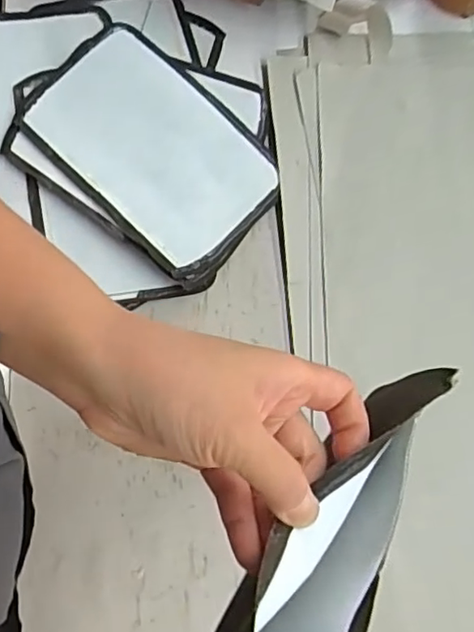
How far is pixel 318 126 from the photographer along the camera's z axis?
564 mm

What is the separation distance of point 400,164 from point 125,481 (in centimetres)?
36.7

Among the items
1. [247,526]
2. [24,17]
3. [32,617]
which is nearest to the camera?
[247,526]

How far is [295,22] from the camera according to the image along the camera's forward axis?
0.574 m

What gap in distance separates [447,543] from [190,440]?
1.320ft

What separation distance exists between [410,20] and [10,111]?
0.378 metres

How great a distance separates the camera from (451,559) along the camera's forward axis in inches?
20.70

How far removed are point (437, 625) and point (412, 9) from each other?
21.33 inches

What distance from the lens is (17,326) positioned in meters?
0.223

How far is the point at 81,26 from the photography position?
0.534 meters

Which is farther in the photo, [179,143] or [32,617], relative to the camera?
[179,143]

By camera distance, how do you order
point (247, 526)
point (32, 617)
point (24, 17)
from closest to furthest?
point (247, 526), point (32, 617), point (24, 17)

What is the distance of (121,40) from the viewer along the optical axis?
1.769ft

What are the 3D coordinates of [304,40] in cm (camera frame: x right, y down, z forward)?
(5.4, -25.3, 58.5)

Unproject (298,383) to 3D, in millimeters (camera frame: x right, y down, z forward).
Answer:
(22, 28, 242)

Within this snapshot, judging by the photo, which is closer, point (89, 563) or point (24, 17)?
point (89, 563)

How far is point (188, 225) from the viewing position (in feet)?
1.676

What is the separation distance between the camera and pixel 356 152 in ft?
1.843

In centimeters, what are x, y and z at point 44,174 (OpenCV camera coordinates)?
(-17.1, -12.2, 49.6)

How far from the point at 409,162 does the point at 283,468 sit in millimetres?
416

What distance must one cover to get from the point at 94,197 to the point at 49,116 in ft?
0.301

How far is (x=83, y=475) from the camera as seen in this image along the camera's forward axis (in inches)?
18.18

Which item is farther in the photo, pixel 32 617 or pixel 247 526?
pixel 32 617
